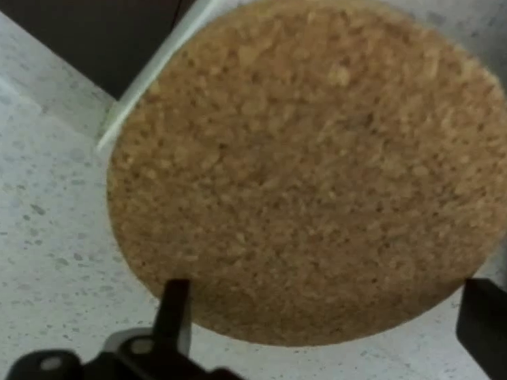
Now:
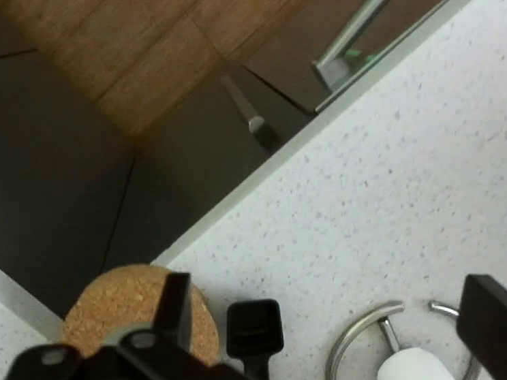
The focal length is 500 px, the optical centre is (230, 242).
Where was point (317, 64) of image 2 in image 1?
out of view
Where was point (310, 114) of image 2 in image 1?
out of view
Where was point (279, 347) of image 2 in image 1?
out of view
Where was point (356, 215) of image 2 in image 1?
out of view
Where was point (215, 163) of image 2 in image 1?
out of view
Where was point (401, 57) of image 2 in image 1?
out of view
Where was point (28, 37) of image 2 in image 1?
out of view
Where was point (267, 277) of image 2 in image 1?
out of view
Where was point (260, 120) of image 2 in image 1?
out of view
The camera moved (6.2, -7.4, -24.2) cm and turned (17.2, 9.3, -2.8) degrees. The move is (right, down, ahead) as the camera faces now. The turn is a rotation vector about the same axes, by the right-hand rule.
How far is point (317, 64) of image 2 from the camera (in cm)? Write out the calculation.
In image 1: out of view, so can't triangulate
Depth ≈ 40.9 cm
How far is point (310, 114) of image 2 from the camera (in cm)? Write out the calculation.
In image 1: out of view, so can't triangulate
Depth ≈ 41.2 cm
